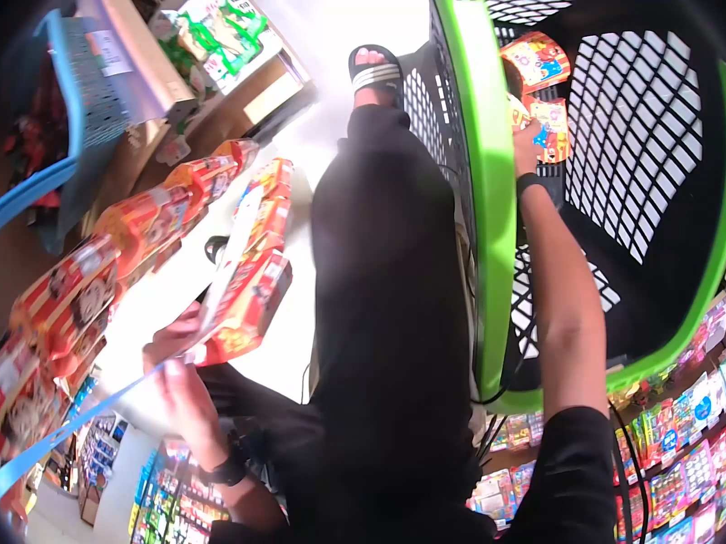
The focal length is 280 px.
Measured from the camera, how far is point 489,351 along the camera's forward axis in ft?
0.71

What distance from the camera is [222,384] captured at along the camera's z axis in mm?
456

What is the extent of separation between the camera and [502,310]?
193mm

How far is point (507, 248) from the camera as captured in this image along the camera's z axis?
6.38 inches

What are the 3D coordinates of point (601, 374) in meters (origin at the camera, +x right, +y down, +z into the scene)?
(0.201, 0.084, 0.158)

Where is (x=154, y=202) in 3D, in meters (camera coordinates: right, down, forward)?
(-0.231, -0.080, 0.240)

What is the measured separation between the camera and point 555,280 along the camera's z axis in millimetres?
225

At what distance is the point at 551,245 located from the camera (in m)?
0.24

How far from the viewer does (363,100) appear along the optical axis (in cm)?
48.6

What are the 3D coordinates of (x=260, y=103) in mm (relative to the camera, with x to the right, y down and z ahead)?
(-209, -341, 462)

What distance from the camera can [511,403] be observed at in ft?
0.84

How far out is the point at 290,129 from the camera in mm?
612
